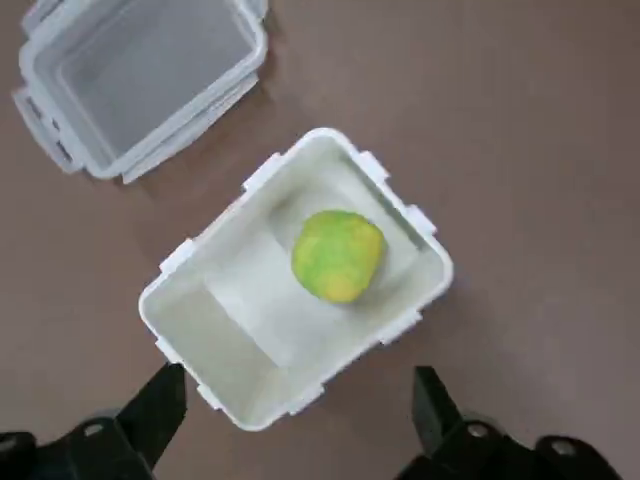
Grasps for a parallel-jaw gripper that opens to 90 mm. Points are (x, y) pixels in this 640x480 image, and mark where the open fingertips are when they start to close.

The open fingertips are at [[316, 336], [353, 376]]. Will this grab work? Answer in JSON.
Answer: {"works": true}

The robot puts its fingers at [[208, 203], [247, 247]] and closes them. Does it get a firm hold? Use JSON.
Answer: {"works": true}

